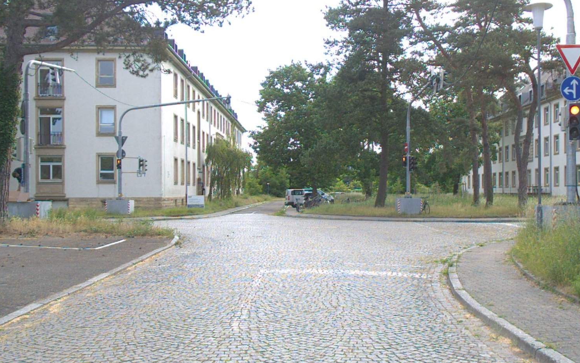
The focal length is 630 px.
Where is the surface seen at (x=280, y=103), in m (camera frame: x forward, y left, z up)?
(58.63, 0.88, 6.90)

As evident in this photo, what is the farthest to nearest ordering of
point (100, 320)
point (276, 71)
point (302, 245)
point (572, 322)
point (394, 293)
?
point (276, 71)
point (302, 245)
point (394, 293)
point (100, 320)
point (572, 322)

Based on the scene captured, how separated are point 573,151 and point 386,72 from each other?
115 ft

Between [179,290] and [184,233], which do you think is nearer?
[179,290]

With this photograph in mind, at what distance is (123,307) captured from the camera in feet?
28.8

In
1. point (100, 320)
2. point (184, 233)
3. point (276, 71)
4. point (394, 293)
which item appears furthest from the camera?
point (276, 71)

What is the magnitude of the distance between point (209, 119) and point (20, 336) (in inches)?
2624

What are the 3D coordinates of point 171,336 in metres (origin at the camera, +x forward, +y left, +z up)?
(6.90, 1.28, -1.60)

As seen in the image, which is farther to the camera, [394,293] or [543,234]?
[543,234]

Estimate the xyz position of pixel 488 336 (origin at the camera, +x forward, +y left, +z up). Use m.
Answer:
(6.90, -2.22, -1.65)

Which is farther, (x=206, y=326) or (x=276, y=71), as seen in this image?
(x=276, y=71)

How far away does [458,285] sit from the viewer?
10130 millimetres

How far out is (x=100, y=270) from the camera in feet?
43.4

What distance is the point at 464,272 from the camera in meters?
11.7

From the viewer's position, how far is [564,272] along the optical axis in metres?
9.13

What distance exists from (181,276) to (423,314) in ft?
17.6

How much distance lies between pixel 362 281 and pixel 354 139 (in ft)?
101

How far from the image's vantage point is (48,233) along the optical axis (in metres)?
21.0

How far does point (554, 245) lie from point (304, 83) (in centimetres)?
4934

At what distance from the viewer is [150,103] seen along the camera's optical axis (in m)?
48.9

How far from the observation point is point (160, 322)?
7739 millimetres

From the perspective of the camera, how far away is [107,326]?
298 inches

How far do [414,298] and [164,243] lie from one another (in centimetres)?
1130
